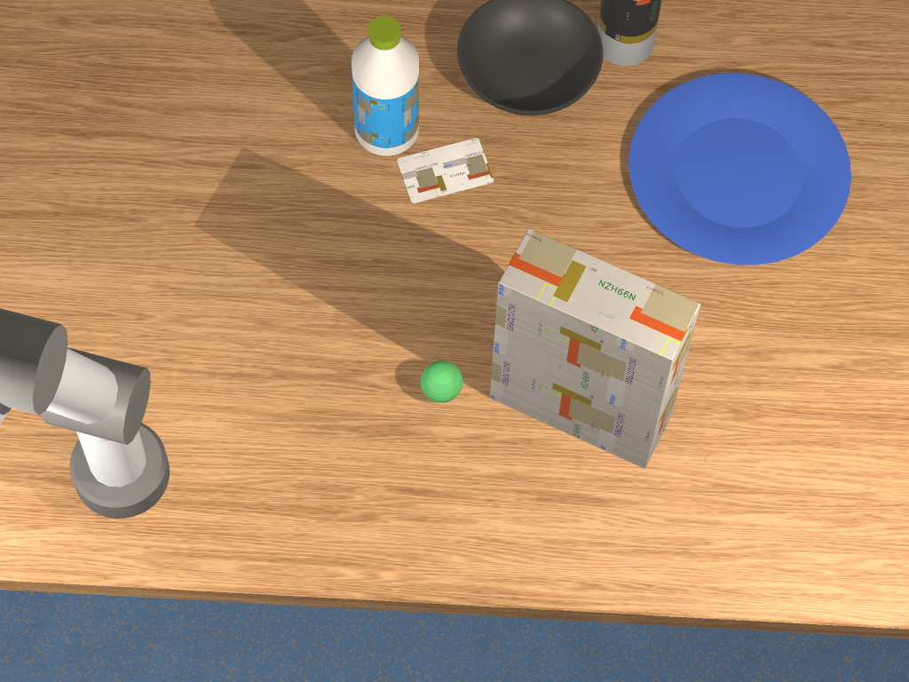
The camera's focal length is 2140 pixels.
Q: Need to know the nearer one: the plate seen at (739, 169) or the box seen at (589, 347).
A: box
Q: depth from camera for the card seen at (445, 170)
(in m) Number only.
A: 2.13
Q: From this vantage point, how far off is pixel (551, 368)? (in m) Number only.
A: 1.91
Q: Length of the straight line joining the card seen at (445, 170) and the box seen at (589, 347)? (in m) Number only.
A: 0.37
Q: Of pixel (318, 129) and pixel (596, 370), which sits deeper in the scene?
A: pixel (318, 129)
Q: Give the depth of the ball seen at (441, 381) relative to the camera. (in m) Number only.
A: 1.99
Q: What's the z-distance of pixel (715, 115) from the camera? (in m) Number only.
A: 2.16
